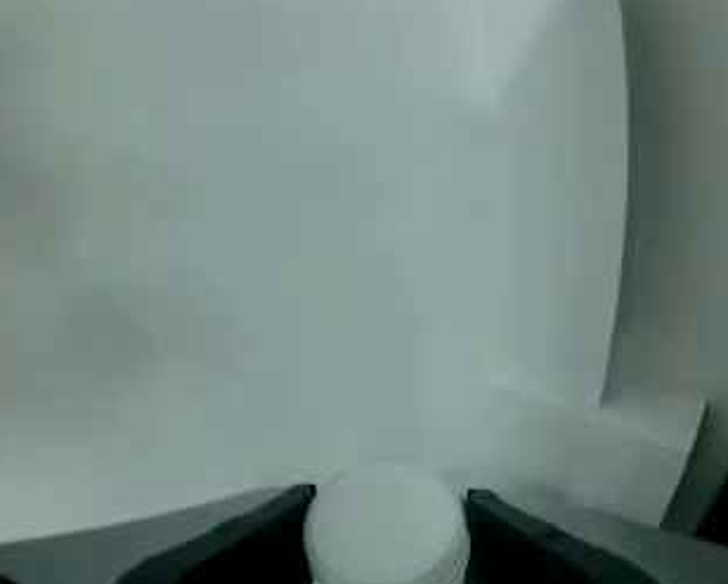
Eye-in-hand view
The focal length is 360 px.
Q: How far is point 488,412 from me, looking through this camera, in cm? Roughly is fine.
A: 43 centimeters
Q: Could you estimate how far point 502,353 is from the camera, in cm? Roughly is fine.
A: 41 centimeters
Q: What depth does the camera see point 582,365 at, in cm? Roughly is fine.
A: 33 centimeters
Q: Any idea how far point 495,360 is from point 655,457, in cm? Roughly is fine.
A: 21 centimeters
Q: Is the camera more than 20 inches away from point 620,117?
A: No
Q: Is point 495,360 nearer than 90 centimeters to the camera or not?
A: Yes
